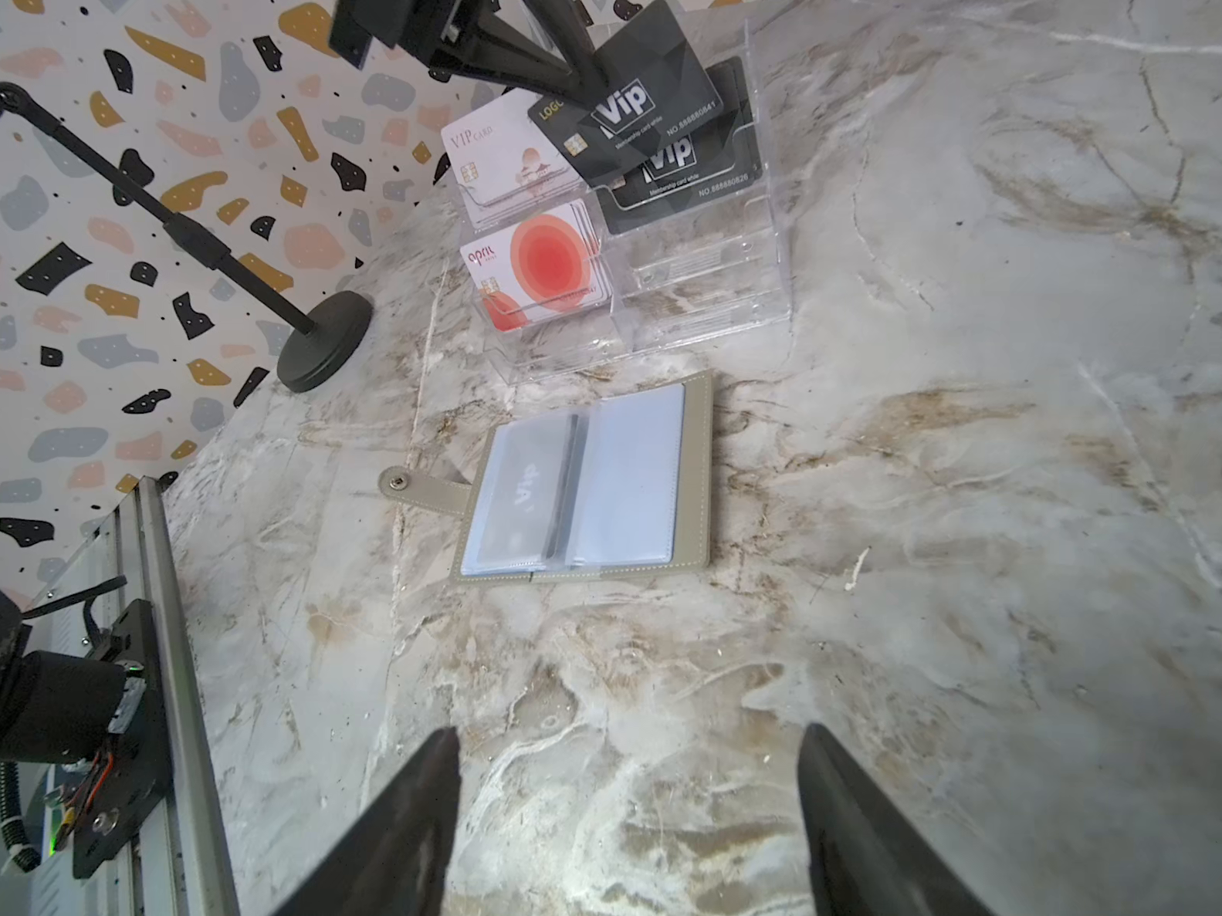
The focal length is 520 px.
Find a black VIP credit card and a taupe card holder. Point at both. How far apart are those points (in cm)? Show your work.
Black VIP credit card: at (662, 101), depth ≈ 24.4 cm
Taupe card holder: at (420, 490), depth ≈ 35.6 cm
Gap in the image plane ≈ 23.8 cm
Depth gap = 35.6 − 24.4 = 11.2 cm
Total distance = √(gap in the image plane² + depth gap²) = √(23.8² + 11.2²) = 26.3 cm
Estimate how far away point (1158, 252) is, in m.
0.21
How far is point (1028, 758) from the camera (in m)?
0.16
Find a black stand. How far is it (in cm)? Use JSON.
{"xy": [323, 342], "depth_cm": 50.9}
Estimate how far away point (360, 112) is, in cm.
60.2
